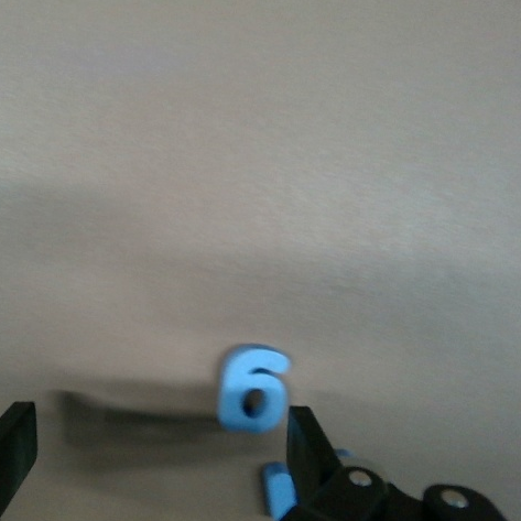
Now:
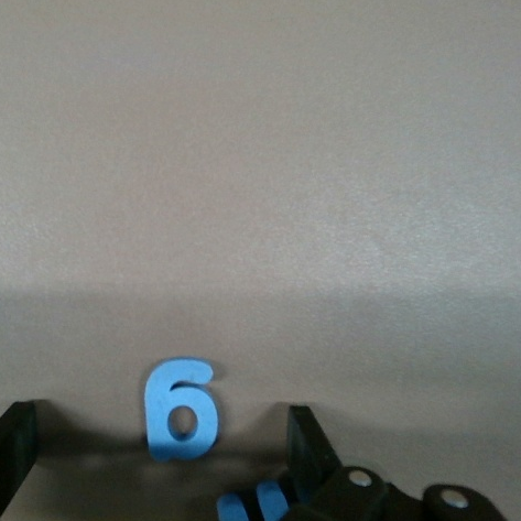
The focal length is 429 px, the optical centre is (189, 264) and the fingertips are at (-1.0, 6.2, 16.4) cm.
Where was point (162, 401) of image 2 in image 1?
[239, 383]
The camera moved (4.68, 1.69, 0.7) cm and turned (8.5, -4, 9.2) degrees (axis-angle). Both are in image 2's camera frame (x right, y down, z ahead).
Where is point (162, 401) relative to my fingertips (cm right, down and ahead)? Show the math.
Same point in image 1: (239, 383)
Lens distortion: small
Without the rotation = (239, 383) rotated by (-8.5, 4, -9.2) degrees = (298, 444)
Shift in x = 298 - 162 = 136 px
Pixels from centre = 298 - 189 = 109 px
Depth = (focal length * move right - pixels from centre * move ahead) / shift = (429 * 4.68 - 109 * 0.7) / 136 = (2007.72 - 76.3) / 136 = 1931.42 / 136 = 14.2 cm
Right of the camera = (x - centre x) * depth / focal length = (162 - 189) * 14.2 / 429 = -0.9 cm
Down from the camera = (y - centre y) * depth / focal length = (401 - 264) * 14.2 / 429 = 4.5 cm
Offset = (right, down, depth) - fingertips = (-0.9, 4.5, 14.2) - (-1.0, 6.2, 16.4) = (0.1, -1.7, -2.2) cm
Between the fingers? no
